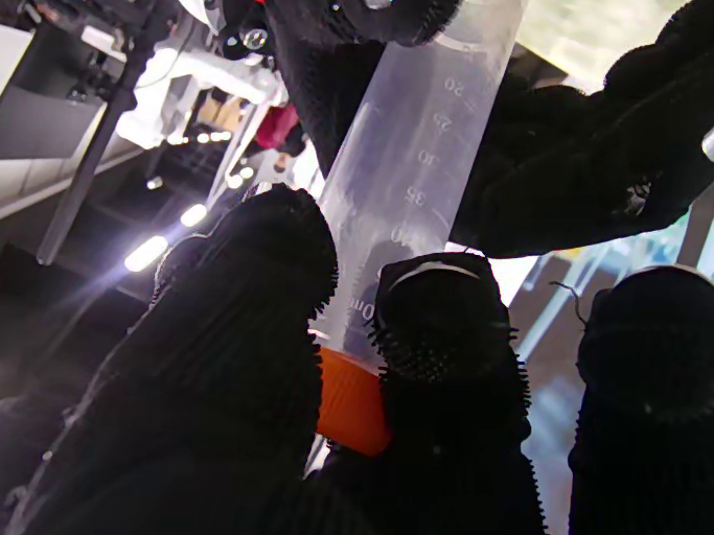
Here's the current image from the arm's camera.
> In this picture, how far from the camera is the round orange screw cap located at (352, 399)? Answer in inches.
4.5
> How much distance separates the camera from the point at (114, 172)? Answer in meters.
4.745
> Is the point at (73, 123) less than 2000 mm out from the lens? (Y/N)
Y
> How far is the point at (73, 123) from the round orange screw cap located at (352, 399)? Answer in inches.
51.5
